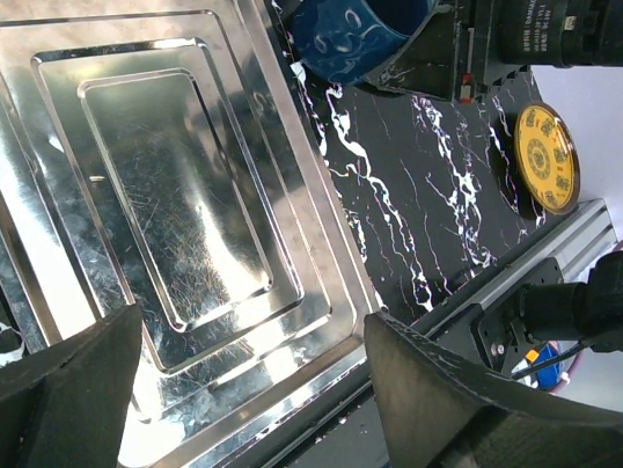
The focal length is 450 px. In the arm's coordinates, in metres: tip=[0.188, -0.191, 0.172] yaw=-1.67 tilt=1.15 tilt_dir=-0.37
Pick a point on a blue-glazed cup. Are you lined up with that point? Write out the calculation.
Blue-glazed cup: at (350, 24)
Where the gripper would land if lowered straight down: (123, 335)
Error right in the picture ≈ 0.135 m
Error up in the picture ≈ 0.238 m
Picture right, in the arm's axes = (cos(yaw), sin(yaw)) = (cos(-1.67), sin(-1.67)) = (-0.099, -0.995)
Picture up, in the arm's axes = (-sin(yaw), cos(yaw)) = (0.995, -0.099)
Move = error right × picture right + error up × picture up = 0.135 × (-0.099, -0.995) + 0.238 × (0.995, -0.099) = (0.223, -0.158) m
New position = tip + move = (0.188, -0.191) + (0.223, -0.158) = (0.411, -0.349) m
Length of the move = √(0.223² + (-0.158)²) = 0.273 m
Lined up (within 0.02 m)? 0.273 ≥ 0.02, so no
